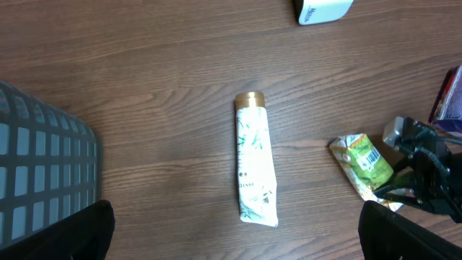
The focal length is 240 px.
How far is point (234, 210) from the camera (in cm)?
38.8
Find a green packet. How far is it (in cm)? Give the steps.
Location: (368, 170)
Edges: (353, 185), (385, 159)
Apparent size = √((385 − 353)² + (185 − 159)²) = 41 px
Physical size ≈ 6.1 cm
Distance = focal length × physical size ÷ apparent size = 240 × 6.1 ÷ 41 = 35.7 cm
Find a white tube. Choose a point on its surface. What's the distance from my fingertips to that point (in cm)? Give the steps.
Where the fingertips would meet: pixel (229, 213), depth ≈ 9.5 cm
White tube: pixel (255, 167), depth ≈ 35.6 cm
Ahead = object depth − fingertip depth = 35.6 − 9.5 = 26.1 cm
Right of the fingertips ≈ 3.7 cm
Down from the fingertips ≈ 2.1 cm
Distance = √(ahead² + right² + down²) = √(26.1² + 3.7² + 2.1²) = 26.4 cm
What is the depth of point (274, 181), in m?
0.361
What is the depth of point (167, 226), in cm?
38.3
